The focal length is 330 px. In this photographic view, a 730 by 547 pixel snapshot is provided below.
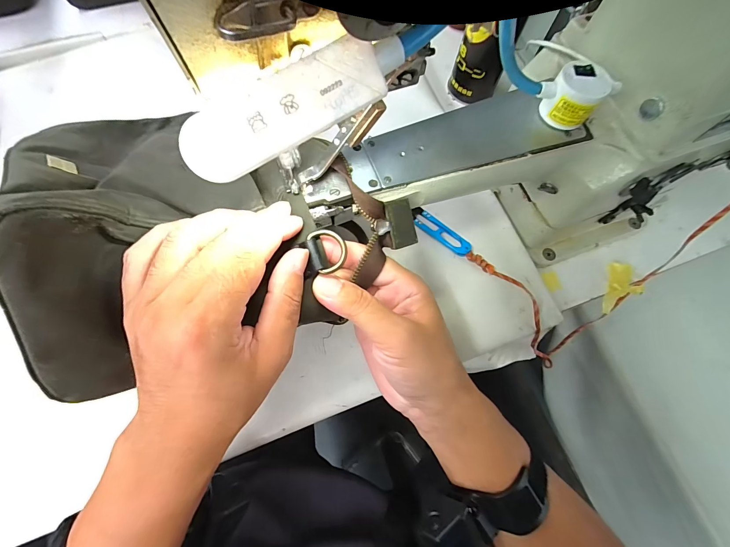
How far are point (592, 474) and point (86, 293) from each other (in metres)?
0.900

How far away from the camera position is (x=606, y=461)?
0.632 meters

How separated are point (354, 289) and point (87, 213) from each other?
0.149 metres

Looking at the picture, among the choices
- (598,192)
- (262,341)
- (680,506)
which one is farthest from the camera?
(680,506)

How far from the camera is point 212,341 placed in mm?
152

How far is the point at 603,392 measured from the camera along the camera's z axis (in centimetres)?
57.9

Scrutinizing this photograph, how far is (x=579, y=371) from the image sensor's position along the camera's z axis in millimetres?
610

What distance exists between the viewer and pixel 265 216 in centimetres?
20.3

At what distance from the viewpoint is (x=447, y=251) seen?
35.8 cm

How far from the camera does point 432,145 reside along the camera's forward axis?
9.50 inches

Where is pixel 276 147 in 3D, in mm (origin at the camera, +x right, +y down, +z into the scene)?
(-32, -46, 119)

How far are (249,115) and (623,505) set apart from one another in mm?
888

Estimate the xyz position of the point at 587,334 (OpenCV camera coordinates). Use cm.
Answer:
(38.7, 10.6, 56.4)

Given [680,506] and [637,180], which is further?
[680,506]

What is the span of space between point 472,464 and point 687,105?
0.283 meters

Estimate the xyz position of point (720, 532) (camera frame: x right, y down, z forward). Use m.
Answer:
(0.504, 0.366, 0.459)

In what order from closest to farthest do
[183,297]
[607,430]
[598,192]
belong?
[183,297]
[598,192]
[607,430]

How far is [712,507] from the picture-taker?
1.541 ft

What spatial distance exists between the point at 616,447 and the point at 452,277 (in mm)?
546

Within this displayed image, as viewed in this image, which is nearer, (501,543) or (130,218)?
(130,218)

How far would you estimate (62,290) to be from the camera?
169mm

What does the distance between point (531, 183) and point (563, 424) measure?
633 mm
